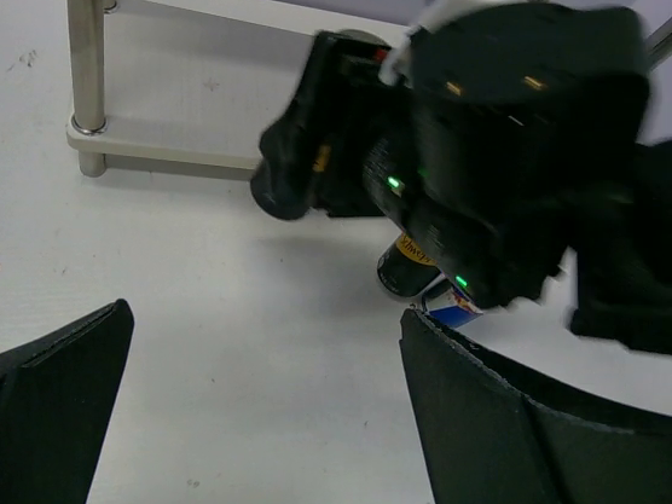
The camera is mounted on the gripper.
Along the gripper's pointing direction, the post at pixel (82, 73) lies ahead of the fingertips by 10.1 inches.
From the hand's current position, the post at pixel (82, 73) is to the left.
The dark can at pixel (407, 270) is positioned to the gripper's right.
